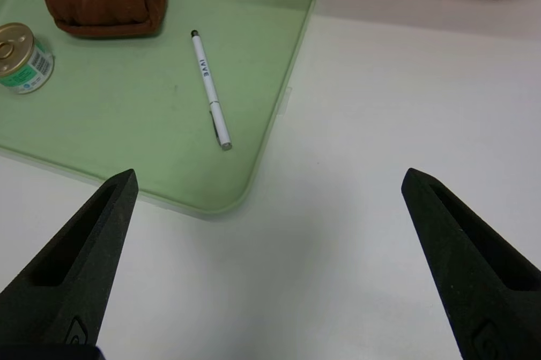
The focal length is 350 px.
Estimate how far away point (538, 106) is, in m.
0.274
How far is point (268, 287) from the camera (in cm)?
27.2
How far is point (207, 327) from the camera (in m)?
0.272
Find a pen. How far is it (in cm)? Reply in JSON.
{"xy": [210, 88], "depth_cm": 32.4}
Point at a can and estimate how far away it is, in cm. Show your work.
Location: (15, 58)
Endpoints: (0, 84), (32, 32)
Size in the image = √((32 − 0)² + (84 − 32)²) = 61 px
Real size ≈ 6.3 cm
Depth = focal length × real size ÷ size in the image = 350 × 6.3 ÷ 61 = 36.1 cm
